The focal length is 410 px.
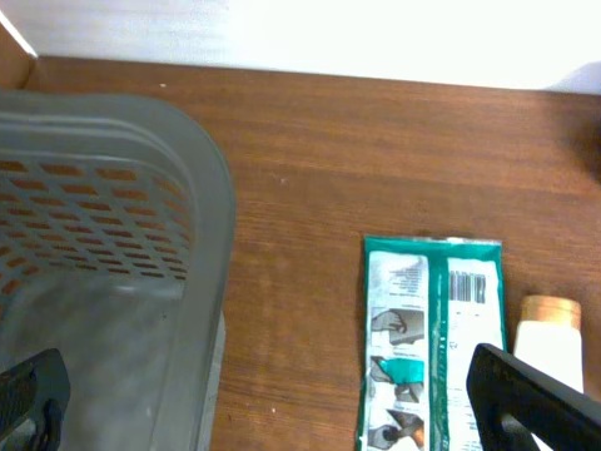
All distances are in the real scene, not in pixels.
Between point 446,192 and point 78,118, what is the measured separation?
41.5 centimetres

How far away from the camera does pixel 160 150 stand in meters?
0.188

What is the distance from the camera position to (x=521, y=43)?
492mm

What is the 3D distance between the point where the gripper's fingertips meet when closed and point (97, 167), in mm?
180

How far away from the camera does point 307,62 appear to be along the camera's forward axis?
0.551 m

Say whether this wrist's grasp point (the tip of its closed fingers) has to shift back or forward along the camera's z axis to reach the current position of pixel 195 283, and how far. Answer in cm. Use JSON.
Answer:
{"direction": "forward", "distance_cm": 6.1}

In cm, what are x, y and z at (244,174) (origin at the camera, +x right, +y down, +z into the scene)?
(-7.0, -6.3, 50.4)

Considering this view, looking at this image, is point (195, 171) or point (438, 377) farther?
point (438, 377)

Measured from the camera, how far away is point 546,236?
476 mm

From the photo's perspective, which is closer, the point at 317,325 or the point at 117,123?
the point at 117,123

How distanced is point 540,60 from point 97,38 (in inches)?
22.86

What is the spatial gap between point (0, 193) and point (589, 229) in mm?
580

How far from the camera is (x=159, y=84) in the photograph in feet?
1.834

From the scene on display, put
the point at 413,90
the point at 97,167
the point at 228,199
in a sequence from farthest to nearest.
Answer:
the point at 413,90 → the point at 97,167 → the point at 228,199

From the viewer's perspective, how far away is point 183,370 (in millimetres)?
143

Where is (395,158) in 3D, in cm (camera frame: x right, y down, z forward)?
(11.6, -8.3, 51.4)

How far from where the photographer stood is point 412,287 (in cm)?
43.1

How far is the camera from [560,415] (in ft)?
0.235

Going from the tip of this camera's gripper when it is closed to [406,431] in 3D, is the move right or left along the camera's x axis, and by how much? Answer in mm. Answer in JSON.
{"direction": "right", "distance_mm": 105}

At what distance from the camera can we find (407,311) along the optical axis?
42.2 cm

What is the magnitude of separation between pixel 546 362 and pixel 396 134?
0.978 ft

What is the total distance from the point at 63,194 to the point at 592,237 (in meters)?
0.532

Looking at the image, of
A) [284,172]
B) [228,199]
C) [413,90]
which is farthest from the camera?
[413,90]

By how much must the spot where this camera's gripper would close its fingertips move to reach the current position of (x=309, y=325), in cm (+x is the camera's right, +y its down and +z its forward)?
(1.7, 7.2, 34.0)

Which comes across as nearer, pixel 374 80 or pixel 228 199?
pixel 228 199

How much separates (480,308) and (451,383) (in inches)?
3.17

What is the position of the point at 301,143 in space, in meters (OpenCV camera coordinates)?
(0.000, -0.105, 0.522)
